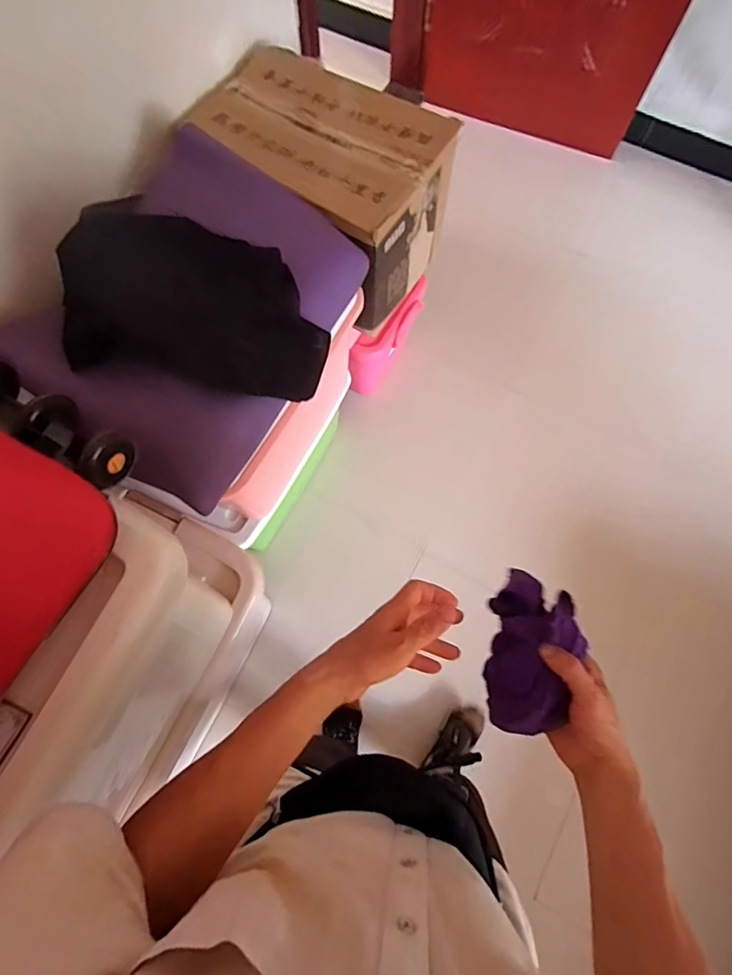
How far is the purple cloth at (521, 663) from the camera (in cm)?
47.7
